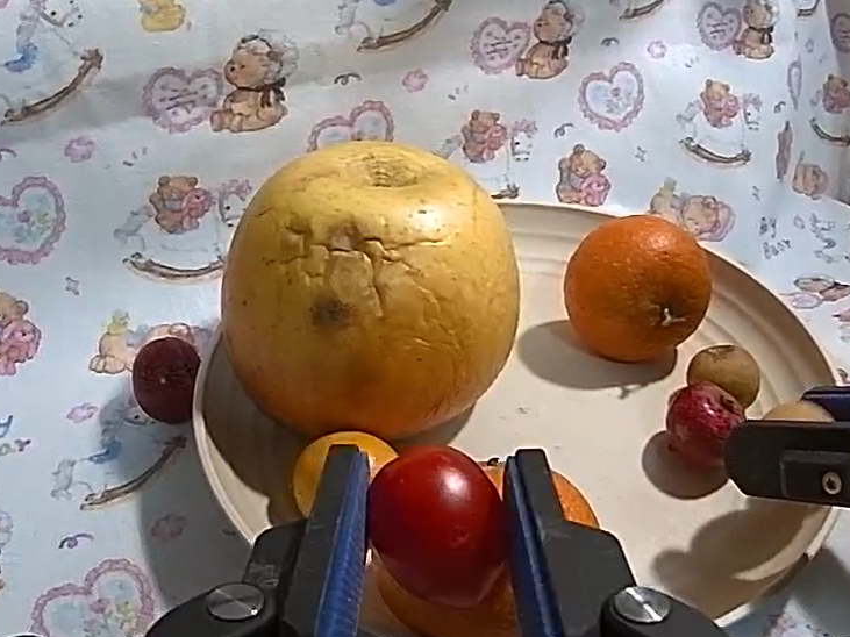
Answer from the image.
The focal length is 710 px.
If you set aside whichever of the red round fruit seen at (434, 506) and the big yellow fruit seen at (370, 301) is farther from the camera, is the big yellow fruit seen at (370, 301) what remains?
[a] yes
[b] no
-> b
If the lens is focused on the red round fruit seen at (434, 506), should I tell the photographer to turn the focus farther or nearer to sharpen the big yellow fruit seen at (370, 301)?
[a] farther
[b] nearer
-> a
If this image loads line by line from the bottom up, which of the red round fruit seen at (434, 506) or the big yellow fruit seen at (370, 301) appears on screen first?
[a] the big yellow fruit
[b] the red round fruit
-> b
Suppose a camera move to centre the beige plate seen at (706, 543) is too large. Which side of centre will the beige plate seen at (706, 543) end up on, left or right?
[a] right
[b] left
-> b
